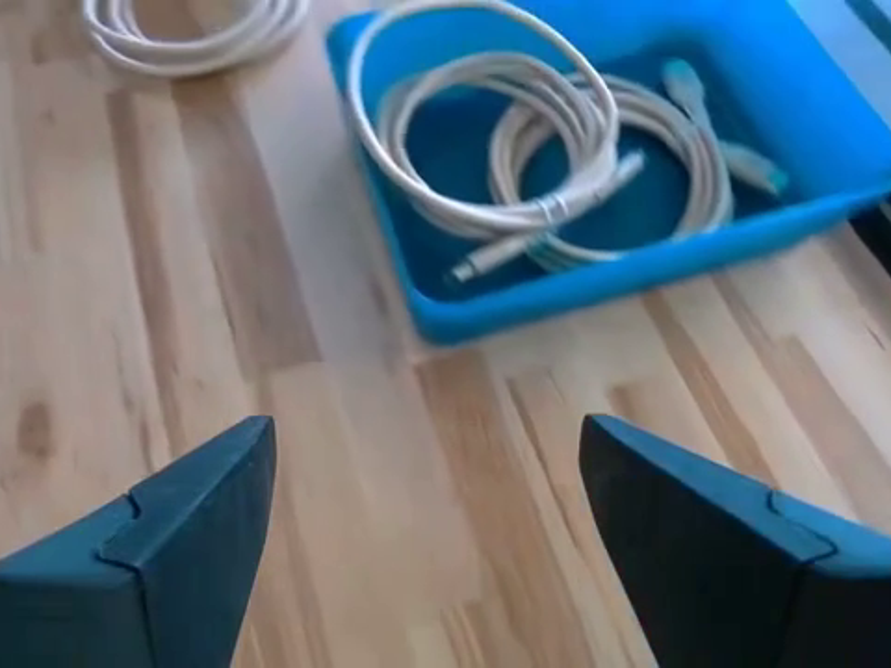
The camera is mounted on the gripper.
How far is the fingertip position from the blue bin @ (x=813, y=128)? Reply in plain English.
Measured from the fingertips, the blue bin @ (x=813, y=128) is 34.3 cm away.
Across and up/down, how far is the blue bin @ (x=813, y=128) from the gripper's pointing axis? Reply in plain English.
In the gripper frame, pointing the fingers straight at the blue bin @ (x=813, y=128) calls for a shift of 22.8 cm to the right and 4.6 cm up.
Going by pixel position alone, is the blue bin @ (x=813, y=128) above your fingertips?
Yes.
